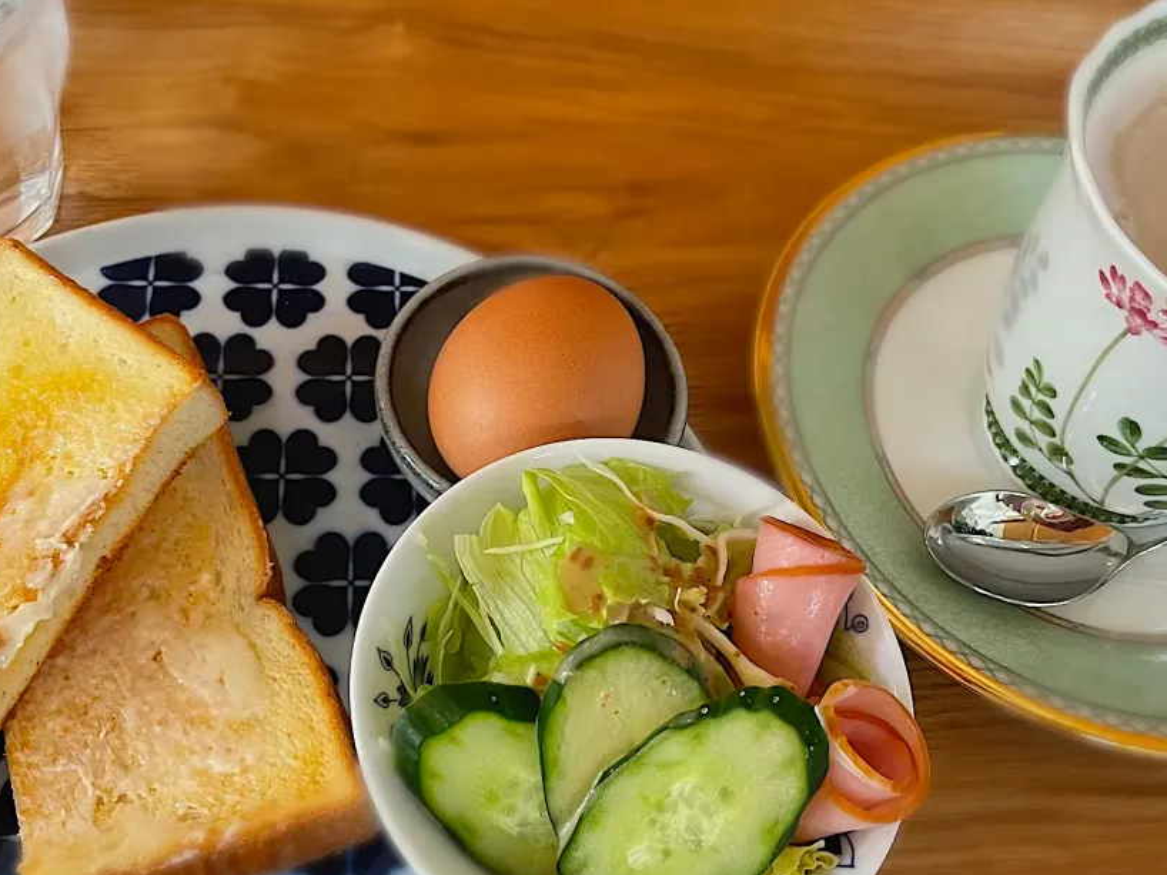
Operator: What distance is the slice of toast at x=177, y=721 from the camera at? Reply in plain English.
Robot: The slice of toast at x=177, y=721 sits 0.380 m from the camera.
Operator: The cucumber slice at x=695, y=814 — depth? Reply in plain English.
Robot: The depth of the cucumber slice at x=695, y=814 is 0.309 m.
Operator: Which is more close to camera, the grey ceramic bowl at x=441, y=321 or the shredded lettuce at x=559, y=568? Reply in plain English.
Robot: Of the shredded lettuce at x=559, y=568 and the grey ceramic bowl at x=441, y=321, the one nearer the lens is the shredded lettuce.
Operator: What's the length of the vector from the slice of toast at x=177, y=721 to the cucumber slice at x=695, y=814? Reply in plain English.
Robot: Between the slice of toast at x=177, y=721 and the cucumber slice at x=695, y=814, the distance is 0.134 m.
